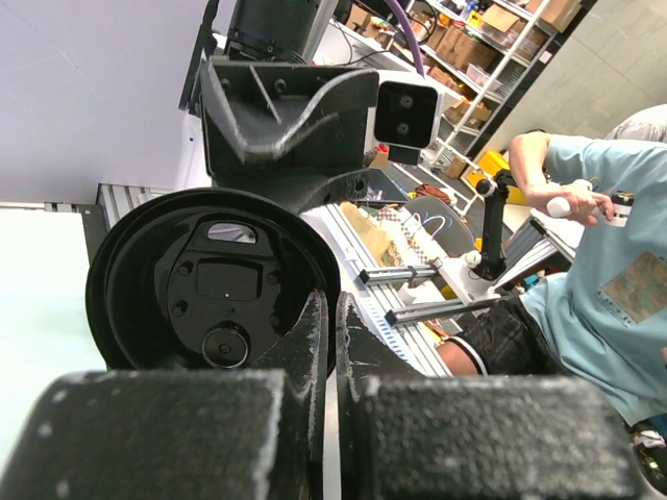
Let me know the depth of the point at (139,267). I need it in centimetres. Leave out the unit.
14.8

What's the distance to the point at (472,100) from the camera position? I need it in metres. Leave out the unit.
3.981

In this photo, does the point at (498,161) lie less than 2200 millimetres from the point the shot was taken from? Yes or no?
No.

